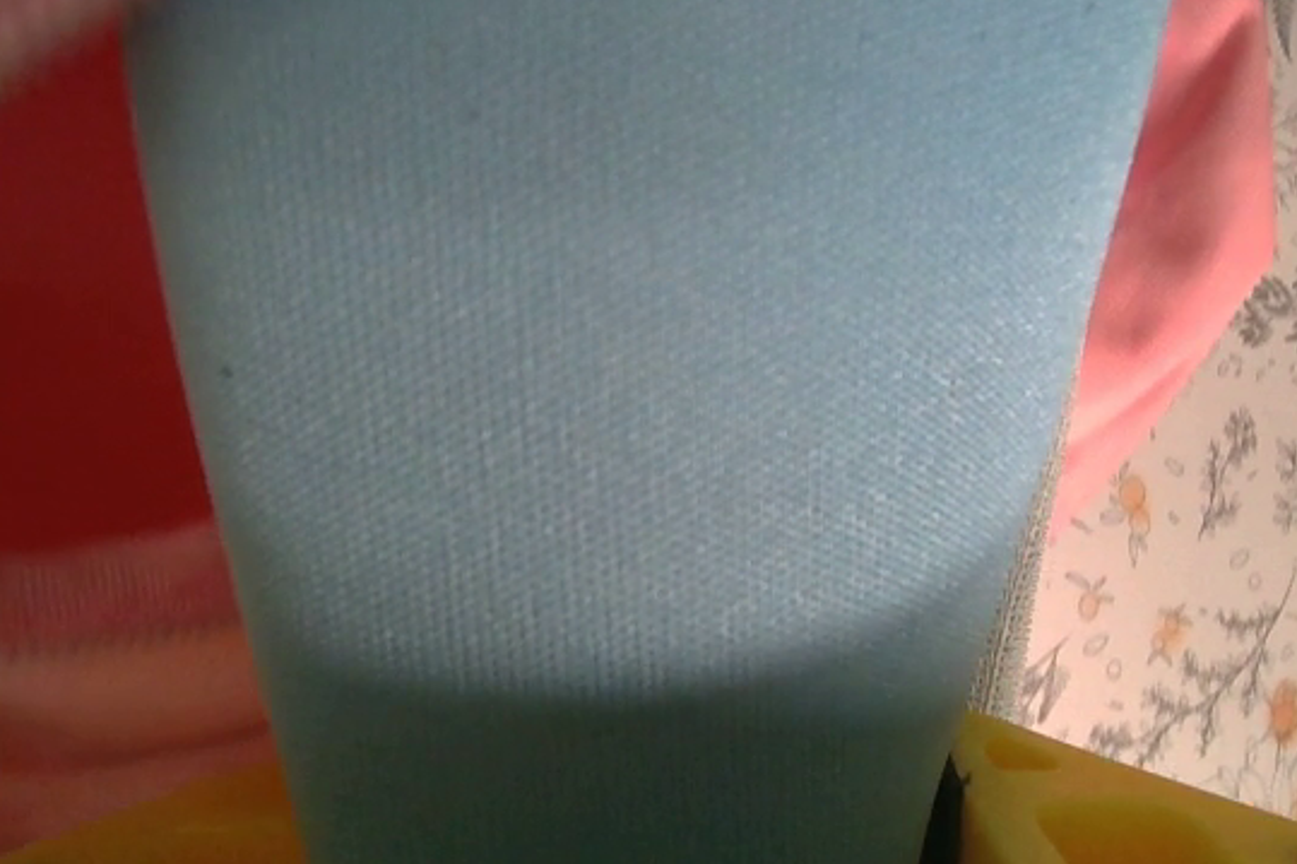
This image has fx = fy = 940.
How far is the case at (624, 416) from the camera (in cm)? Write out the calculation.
True size ≈ 5.4 cm
Edge pixels: (196, 416), (1059, 416)
Size in the image = 1059 - 196 = 863 px
Distance = focal length × true size / size in the image = 940 × 5.4 / 863 = 5.9 cm
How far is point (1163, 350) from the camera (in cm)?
14.2
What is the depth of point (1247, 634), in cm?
32.8
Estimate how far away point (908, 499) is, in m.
0.058
